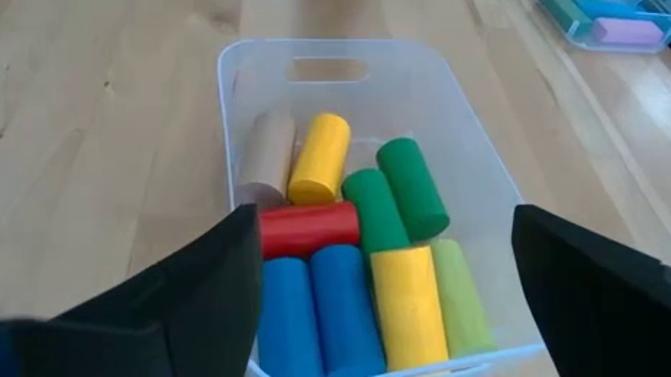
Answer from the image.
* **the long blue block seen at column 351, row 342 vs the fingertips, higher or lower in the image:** Lower
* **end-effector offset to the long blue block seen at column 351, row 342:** Left 8 millimetres, down 102 millimetres and forward 76 millimetres
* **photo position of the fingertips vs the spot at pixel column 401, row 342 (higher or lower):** Higher
